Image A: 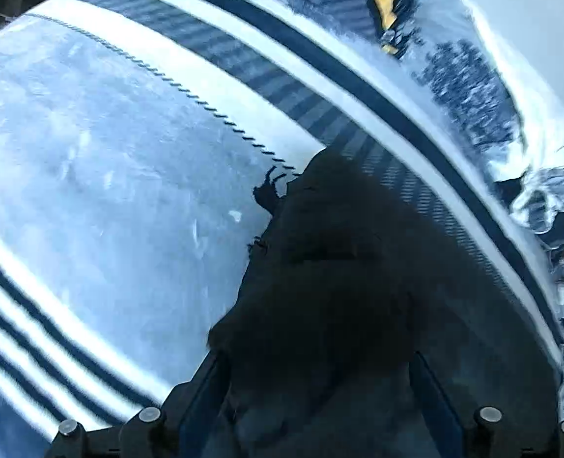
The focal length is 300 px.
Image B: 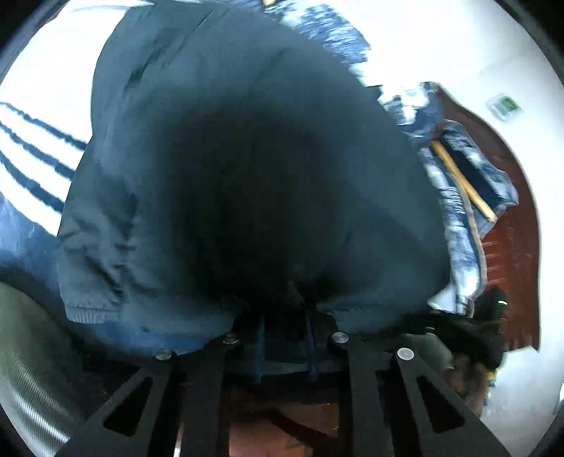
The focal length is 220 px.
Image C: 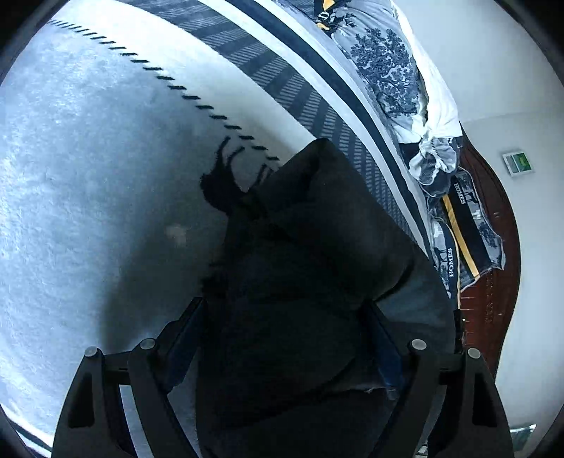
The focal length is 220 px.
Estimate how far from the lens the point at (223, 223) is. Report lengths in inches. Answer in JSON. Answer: {"value_in": 5.0}
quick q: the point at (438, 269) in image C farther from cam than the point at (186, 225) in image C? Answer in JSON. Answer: {"value": true}
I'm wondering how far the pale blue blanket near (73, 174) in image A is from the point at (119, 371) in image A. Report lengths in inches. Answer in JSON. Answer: {"value_in": 6.0}
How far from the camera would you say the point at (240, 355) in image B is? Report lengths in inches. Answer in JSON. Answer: {"value_in": 2.7}
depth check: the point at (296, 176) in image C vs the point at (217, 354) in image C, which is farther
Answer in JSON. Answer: {"value": "point at (296, 176) in image C"}
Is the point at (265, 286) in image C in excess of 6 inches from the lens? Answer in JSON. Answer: {"value": false}
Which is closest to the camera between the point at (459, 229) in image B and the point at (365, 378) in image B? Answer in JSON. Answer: {"value": "point at (365, 378) in image B"}
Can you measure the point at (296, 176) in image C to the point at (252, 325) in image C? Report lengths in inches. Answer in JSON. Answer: {"value_in": 3.1}
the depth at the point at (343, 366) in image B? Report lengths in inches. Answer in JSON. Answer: {"value_in": 2.5}
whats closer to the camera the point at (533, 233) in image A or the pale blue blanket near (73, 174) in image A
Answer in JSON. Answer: {"value": "pale blue blanket near (73, 174) in image A"}
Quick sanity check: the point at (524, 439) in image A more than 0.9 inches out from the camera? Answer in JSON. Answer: {"value": true}
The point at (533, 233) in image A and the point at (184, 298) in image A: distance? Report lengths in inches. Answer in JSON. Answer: {"value_in": 38.1}
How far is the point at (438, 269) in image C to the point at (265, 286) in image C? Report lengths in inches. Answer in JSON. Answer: {"value_in": 41.2}
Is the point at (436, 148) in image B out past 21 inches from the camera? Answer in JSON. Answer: {"value": true}
